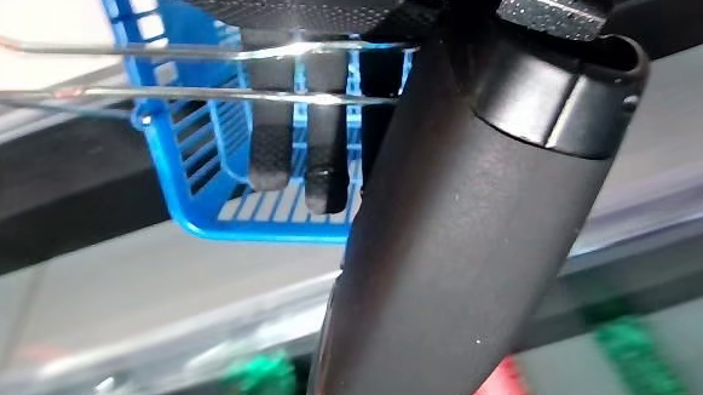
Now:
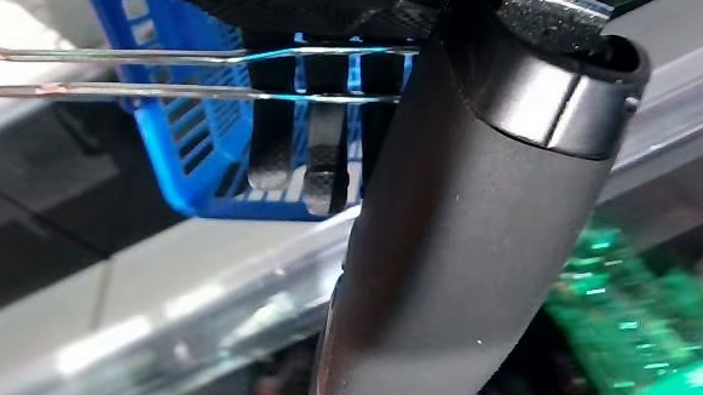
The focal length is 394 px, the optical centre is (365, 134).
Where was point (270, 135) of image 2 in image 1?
moved
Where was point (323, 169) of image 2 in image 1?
moved
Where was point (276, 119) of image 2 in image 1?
moved
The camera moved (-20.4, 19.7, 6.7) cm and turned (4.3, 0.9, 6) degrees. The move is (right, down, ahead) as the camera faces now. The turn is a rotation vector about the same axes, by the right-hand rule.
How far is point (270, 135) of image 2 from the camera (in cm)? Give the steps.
Same point in image 1: it moved, so can't triangulate
Depth ≈ 13.4 cm
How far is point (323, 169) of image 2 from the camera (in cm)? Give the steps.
Same point in image 1: it moved, so can't triangulate
Depth ≈ 14.1 cm
